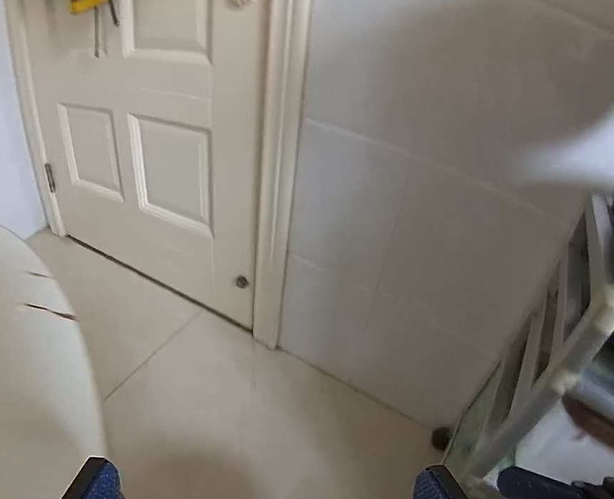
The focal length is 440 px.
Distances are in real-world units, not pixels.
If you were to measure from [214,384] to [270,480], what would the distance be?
0.284 m

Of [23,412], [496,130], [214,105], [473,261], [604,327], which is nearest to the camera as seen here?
[23,412]

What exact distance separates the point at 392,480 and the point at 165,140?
91.7 centimetres

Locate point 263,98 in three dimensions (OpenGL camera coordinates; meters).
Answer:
(-0.074, 0.281, -0.805)

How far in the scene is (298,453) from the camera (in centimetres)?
91.6

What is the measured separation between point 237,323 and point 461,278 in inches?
25.88

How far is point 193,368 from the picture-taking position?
3.522 feet

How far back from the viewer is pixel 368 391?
1033mm

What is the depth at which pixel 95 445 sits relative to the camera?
146 mm

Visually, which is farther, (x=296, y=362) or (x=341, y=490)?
(x=296, y=362)

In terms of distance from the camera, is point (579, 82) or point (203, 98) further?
point (203, 98)

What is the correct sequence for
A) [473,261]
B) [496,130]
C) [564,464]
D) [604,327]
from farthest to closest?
[473,261] > [496,130] > [564,464] > [604,327]

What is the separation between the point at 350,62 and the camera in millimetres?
685

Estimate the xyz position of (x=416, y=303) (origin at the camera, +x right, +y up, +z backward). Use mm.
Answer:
(208, -96, -843)

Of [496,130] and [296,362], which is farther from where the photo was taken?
[296,362]

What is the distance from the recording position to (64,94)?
1.107 metres

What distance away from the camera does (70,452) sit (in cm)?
14.2

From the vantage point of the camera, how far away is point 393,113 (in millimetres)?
693

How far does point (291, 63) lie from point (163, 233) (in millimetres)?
631

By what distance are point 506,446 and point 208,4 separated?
33.84 inches

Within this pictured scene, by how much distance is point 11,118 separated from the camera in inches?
48.72

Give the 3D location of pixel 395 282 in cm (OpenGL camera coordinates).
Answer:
(16.8, -5.9, -84.9)

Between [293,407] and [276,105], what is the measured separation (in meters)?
0.665
